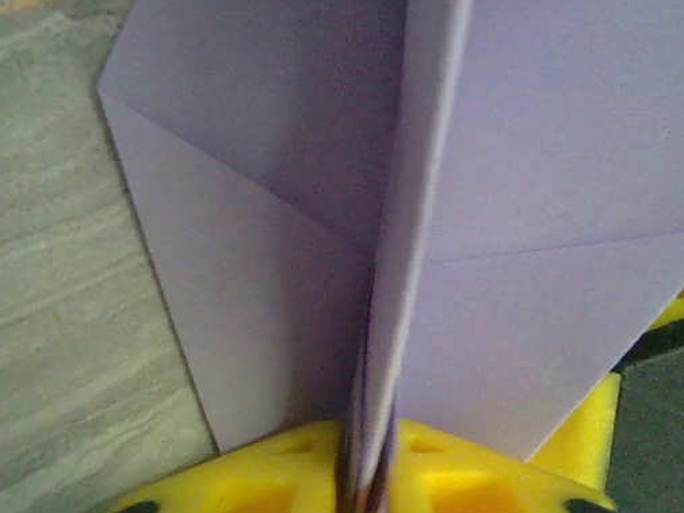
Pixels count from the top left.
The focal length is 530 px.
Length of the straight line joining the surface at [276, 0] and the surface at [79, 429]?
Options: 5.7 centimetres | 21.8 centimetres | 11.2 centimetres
5.7 centimetres
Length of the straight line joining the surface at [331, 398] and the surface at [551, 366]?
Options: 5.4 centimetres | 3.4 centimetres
3.4 centimetres
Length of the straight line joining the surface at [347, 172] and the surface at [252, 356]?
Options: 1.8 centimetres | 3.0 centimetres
3.0 centimetres
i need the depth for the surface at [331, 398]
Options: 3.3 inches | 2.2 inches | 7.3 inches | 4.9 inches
3.3 inches
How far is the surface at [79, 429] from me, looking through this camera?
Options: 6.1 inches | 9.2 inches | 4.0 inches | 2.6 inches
2.6 inches
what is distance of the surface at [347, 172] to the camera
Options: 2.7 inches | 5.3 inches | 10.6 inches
2.7 inches
